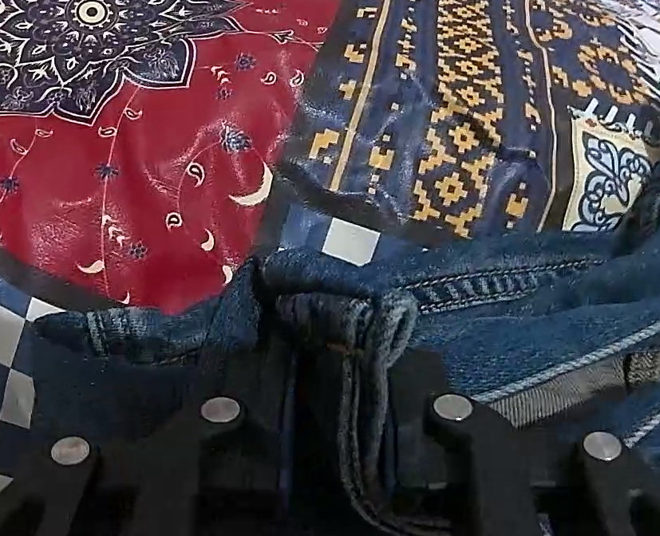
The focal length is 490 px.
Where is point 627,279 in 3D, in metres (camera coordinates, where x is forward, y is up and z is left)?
(0.137, -0.007, -0.095)

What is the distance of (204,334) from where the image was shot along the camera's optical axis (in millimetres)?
121

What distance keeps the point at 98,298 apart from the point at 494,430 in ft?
0.31

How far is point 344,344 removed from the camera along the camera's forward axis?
0.10m

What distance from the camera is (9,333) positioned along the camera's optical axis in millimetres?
104

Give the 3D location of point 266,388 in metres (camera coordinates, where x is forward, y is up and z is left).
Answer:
(0.091, -0.023, 0.012)

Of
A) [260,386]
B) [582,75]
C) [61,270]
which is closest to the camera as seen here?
[260,386]

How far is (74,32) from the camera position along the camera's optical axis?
0.14 m

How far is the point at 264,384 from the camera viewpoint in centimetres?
9.2

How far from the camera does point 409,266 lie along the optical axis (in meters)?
0.13

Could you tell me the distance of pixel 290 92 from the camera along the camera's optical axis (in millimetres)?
145

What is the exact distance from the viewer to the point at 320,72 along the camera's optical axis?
0.15m

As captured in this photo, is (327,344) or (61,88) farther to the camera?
(61,88)

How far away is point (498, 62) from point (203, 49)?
0.11 meters

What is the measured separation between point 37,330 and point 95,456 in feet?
0.17

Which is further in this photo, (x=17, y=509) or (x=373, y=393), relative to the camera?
(x=373, y=393)

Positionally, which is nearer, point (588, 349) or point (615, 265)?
point (588, 349)

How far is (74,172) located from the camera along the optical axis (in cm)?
11.8

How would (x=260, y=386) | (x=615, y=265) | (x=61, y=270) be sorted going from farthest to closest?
1. (x=615, y=265)
2. (x=61, y=270)
3. (x=260, y=386)

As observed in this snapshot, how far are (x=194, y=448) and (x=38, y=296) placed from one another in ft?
0.21

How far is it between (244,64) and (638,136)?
0.511 ft

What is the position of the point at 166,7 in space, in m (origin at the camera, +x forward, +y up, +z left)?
(0.161, 0.098, 0.064)

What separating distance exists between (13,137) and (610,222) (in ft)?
0.64
